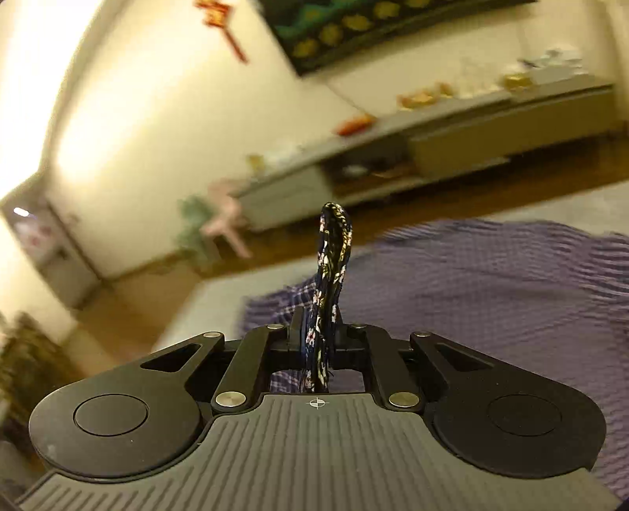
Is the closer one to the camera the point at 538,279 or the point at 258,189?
the point at 538,279

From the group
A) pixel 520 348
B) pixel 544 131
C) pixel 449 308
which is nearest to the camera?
pixel 520 348

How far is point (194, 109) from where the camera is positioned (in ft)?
5.737

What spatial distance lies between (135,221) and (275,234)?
1917 millimetres

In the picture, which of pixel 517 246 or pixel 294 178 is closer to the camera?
pixel 517 246

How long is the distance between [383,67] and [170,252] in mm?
2697

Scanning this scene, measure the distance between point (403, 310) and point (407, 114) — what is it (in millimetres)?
1263

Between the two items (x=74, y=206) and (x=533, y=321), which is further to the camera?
(x=74, y=206)

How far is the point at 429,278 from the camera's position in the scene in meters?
0.365

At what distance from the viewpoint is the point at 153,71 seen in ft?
5.329

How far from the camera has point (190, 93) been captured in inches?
66.22

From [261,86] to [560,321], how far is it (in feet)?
5.874

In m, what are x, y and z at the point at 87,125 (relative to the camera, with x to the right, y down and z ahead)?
(-2.417, -1.324, 2.121)

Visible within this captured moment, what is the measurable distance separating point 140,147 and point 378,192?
2075 millimetres

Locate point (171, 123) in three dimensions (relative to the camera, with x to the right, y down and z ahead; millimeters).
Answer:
(-1126, -985, 1875)

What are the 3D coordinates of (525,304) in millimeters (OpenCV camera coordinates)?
(221, 55, 259)

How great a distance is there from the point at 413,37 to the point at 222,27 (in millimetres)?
1118

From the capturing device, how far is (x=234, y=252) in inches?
87.56

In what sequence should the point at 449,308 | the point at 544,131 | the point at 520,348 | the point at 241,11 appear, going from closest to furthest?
the point at 520,348, the point at 449,308, the point at 544,131, the point at 241,11

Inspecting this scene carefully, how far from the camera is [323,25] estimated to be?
111.3 centimetres

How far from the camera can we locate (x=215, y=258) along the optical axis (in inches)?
90.70

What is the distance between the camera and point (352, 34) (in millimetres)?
1114

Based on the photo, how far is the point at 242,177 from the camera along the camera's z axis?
78.92 inches
